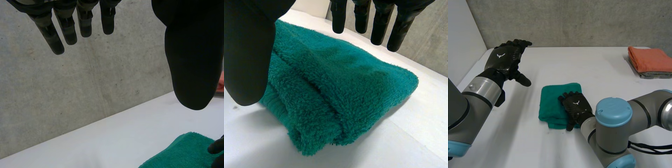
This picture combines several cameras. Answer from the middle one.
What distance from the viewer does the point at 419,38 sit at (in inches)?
23.96

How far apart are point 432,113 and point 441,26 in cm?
48.9

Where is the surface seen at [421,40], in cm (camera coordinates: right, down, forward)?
(35.9, -18.3, 60.4)

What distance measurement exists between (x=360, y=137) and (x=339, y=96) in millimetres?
55

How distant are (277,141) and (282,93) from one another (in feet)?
0.118

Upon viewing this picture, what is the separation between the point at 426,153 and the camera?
0.487 feet

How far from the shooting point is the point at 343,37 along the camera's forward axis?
0.540 metres

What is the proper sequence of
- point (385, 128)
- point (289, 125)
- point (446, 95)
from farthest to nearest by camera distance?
point (446, 95), point (385, 128), point (289, 125)

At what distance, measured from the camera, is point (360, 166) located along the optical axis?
0.110 m

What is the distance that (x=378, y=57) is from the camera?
44.2 centimetres

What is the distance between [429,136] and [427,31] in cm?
56.1

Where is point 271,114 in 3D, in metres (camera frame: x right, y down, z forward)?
(-0.055, 0.026, 0.122)

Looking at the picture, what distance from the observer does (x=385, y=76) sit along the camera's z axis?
0.165 m

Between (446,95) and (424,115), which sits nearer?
(424,115)

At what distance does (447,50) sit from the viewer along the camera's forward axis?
0.556 metres

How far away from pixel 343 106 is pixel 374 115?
0.030 metres

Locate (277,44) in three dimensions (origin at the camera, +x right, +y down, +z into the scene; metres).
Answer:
(-0.056, -0.038, 0.136)

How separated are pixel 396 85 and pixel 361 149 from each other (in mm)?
86

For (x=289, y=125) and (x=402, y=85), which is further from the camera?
(x=402, y=85)

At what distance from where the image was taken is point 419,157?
0.140 m

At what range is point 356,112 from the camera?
10.4 cm

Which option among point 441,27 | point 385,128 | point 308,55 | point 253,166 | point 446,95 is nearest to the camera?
point 253,166
